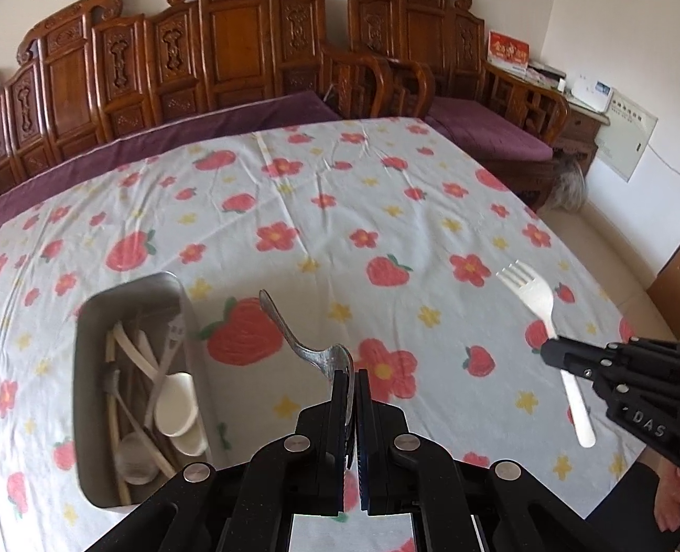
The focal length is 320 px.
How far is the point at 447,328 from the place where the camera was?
31.9 centimetres

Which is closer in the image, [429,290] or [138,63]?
[429,290]

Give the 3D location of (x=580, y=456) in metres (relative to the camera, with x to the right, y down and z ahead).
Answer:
(0.240, 0.176, 0.216)

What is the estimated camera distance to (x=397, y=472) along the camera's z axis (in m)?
0.069

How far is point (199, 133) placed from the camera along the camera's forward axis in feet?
2.951

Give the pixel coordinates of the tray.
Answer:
(194, 331)

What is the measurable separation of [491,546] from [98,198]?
2.245ft

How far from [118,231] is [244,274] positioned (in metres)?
0.246

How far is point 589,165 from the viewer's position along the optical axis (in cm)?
132.7

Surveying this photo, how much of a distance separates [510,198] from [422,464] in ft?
1.827

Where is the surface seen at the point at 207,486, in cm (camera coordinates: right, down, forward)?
(-3.1, 4.8, 5.9)

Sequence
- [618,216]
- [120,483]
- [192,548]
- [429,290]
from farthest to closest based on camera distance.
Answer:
[618,216] > [429,290] > [120,483] > [192,548]

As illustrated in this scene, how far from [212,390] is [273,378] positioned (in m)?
0.058

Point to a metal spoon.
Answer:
(304, 352)

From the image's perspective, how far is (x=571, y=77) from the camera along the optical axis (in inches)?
47.51

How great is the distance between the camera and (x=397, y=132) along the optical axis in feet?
2.151

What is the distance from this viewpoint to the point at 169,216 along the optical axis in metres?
0.427

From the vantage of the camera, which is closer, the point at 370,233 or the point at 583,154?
the point at 370,233

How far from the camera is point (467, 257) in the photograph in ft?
1.292
